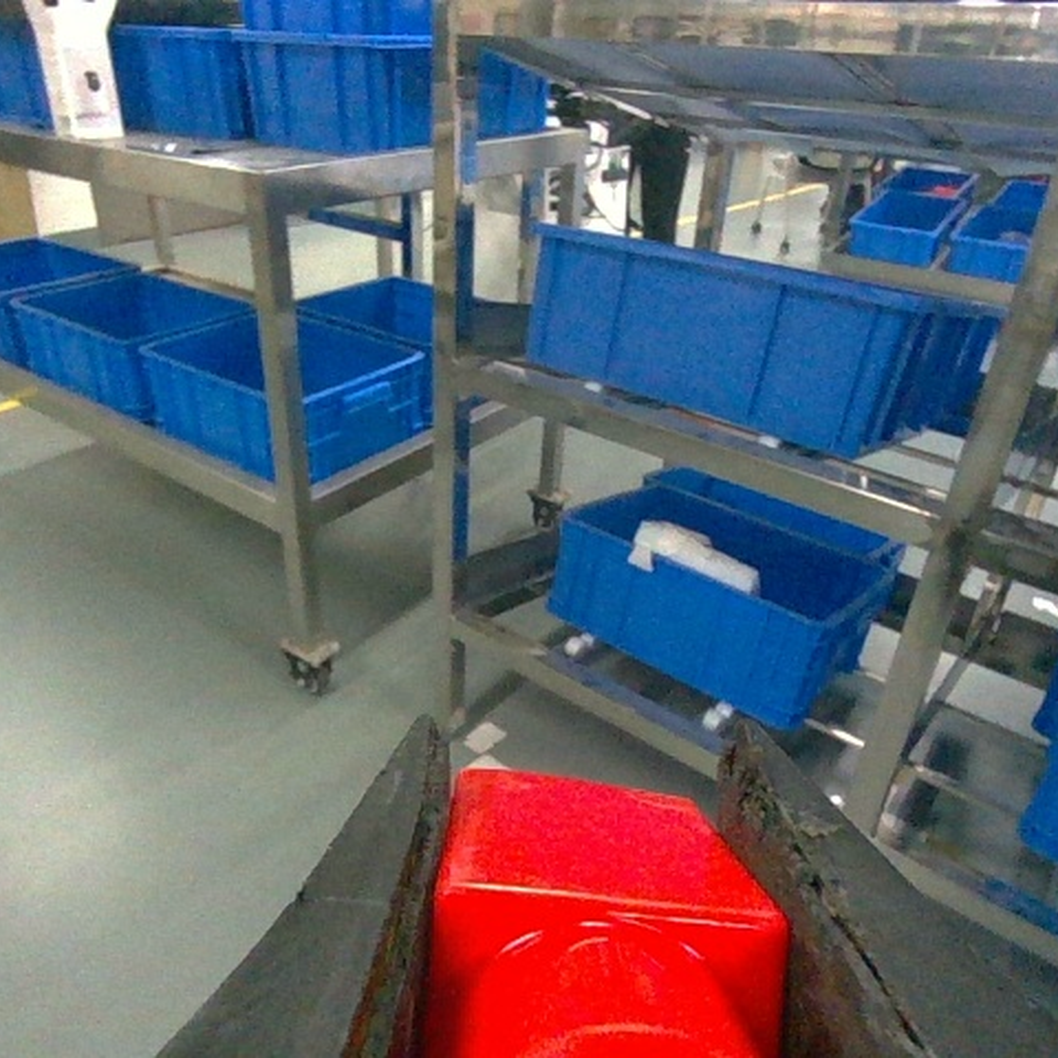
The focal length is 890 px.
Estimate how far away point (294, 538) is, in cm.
144.0
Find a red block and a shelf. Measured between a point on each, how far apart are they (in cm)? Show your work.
Red block: pixel (609, 918), depth ~ 7.8 cm
Shelf: pixel (1015, 375), depth ~ 76.7 cm
Difference in the image plane ~ 48.2 cm
Depth difference = 76.7 - 7.8 = 68.9 cm
Distance = sqrt(difference in the image plane**2 + depth difference**2) = sqrt(48.2**2 + 68.9**2) = 84.1 cm
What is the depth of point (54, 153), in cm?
147.4
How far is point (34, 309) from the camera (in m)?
1.775
